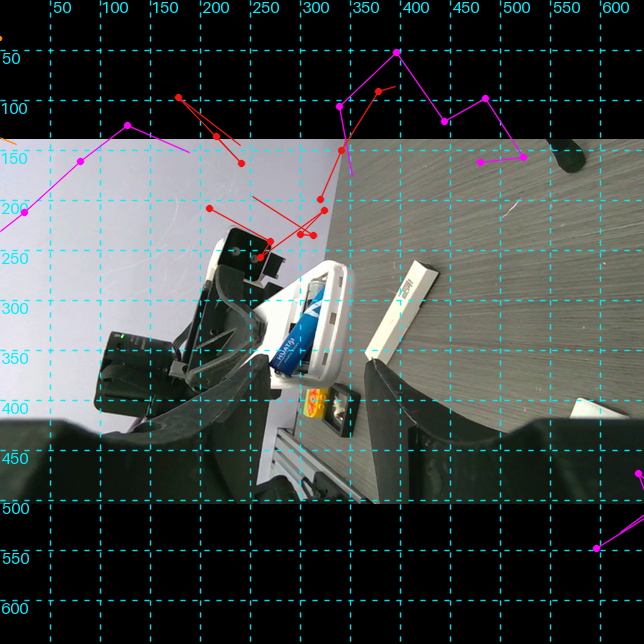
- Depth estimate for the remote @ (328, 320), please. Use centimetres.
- It's 14.0 cm away.
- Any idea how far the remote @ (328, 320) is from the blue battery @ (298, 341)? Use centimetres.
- Straight line: 1.5 cm.
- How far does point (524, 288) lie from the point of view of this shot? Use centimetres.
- Maybe 33.5 cm.
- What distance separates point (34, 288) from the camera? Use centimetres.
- Depth: 58.8 cm.
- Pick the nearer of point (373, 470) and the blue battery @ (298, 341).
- The blue battery @ (298, 341) is nearer.
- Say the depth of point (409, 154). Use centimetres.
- Approximately 54.4 cm.
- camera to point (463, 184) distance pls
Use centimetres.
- It's 43.1 cm away.
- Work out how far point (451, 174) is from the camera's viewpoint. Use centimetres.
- 45.3 cm from the camera.
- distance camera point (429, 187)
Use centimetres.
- Roughly 48.5 cm from the viewpoint.
